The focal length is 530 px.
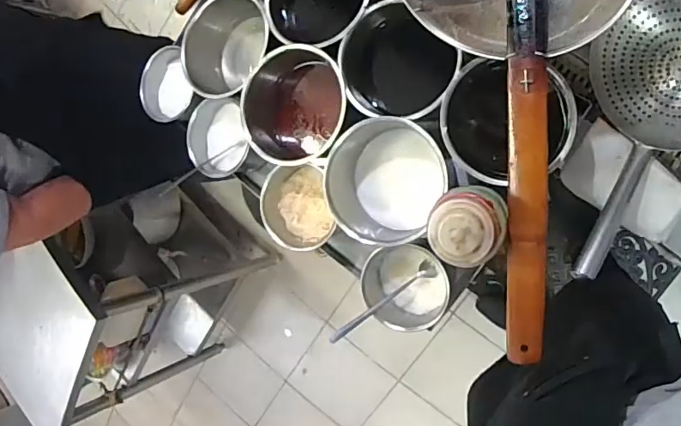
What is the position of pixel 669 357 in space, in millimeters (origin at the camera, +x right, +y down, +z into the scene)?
(343, 166, 474)

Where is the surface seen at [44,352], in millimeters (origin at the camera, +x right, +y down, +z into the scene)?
(-741, 347, 1118)

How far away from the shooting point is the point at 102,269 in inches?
58.25

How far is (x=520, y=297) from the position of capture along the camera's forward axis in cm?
53.5

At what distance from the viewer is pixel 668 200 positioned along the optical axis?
60.9 centimetres

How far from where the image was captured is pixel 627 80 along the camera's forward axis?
634mm

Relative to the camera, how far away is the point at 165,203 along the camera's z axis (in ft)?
5.502

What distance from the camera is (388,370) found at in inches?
65.49

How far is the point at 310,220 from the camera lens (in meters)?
0.776

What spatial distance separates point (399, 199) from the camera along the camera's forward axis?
2.413ft

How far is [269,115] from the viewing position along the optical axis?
75.5cm

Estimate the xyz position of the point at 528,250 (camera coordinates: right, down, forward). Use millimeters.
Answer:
(197, 42, 533)
